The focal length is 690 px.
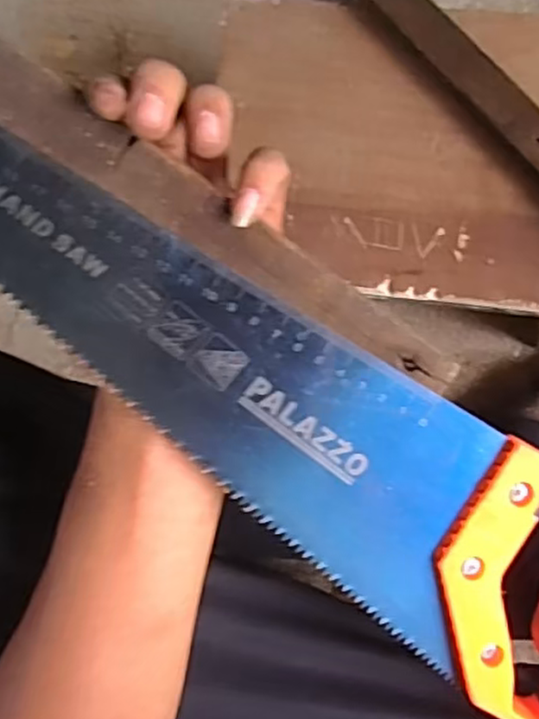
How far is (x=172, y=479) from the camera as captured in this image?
0.958 feet

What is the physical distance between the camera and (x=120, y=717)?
11.95 inches

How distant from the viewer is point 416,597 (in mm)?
297

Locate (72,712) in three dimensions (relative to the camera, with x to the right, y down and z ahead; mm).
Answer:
(-78, 143, 298)

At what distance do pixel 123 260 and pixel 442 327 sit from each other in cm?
48.6

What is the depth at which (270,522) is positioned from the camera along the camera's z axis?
11.17 inches

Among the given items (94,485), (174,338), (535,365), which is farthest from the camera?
(535,365)

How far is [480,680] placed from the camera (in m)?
0.297

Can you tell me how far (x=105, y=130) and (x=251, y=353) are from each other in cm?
9.5

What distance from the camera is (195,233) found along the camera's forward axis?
26.0 centimetres

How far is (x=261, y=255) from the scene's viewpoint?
0.262 metres

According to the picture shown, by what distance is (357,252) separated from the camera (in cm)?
50.1

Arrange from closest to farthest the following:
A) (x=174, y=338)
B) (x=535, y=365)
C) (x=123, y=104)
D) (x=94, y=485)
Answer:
(x=123, y=104) < (x=174, y=338) < (x=94, y=485) < (x=535, y=365)

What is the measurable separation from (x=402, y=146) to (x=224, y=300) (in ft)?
0.968

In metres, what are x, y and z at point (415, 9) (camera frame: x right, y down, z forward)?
(0.106, -0.255, 0.485)

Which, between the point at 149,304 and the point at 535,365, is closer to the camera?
the point at 149,304

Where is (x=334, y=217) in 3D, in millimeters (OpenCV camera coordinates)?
(50, -106, 507)

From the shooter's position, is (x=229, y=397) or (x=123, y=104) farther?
(x=229, y=397)

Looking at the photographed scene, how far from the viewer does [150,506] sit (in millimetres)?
291

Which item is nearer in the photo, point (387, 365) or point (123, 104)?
point (123, 104)

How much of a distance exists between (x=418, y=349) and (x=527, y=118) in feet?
0.902

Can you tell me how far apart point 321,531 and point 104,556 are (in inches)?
3.46

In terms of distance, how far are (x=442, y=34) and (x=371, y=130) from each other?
84 millimetres
